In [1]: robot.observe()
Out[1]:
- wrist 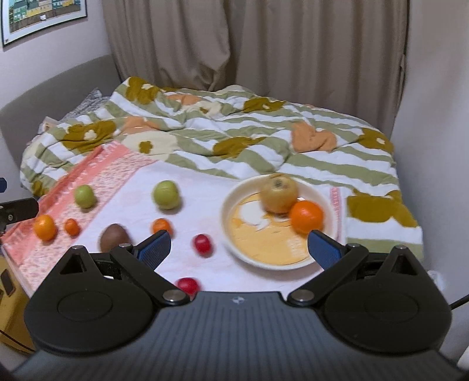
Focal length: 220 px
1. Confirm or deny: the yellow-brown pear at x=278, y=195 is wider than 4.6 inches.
no
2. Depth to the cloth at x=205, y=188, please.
about 17.7 inches
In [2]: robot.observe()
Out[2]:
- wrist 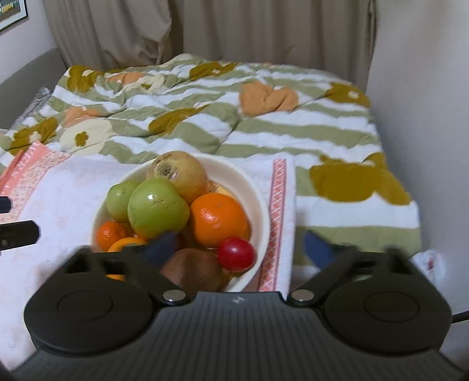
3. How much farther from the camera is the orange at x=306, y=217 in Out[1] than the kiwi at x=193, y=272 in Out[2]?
6.7 inches
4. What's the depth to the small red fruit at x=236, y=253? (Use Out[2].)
about 6.8 inches
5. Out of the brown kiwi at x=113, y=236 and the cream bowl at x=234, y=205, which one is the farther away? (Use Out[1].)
the cream bowl
